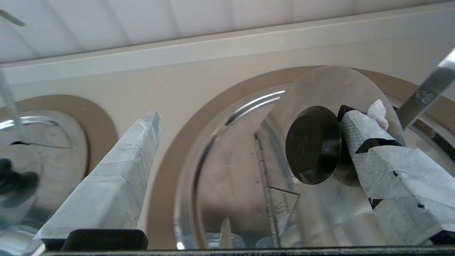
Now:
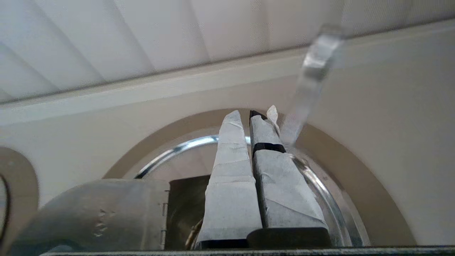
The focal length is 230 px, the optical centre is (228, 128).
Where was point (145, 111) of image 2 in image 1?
[223, 66]
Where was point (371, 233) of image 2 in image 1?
out of view
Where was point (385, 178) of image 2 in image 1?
out of view
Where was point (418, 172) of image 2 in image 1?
out of view
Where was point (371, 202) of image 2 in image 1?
out of view
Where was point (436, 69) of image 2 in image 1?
out of view
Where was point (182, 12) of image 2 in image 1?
out of view
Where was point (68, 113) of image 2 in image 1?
[139, 66]
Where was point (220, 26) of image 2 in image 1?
out of view
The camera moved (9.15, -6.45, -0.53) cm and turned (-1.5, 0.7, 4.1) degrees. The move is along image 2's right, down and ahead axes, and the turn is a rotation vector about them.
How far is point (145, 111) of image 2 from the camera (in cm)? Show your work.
Match in image 1: (223, 66)
Lens distortion: small
With the camera's turn undone = (223, 66) rotated by (1.5, -0.7, -4.1) degrees = (215, 60)
Disparity in x = 215 − 145 = 70 px
Pixels from centre = 215 − 228 = -13 px
Depth = (focal length × move right − pixels from centre × move ahead) / disparity = (230 × 9.15 − (-13) × (-0.53)) / 70 = (2104.5 − 6.89) / 70 = 2097.61 / 70 = 30.0 cm
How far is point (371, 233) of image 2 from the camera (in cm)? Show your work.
Match in image 1: out of view, so can't triangulate
Depth by eye ≈ 18.1 cm
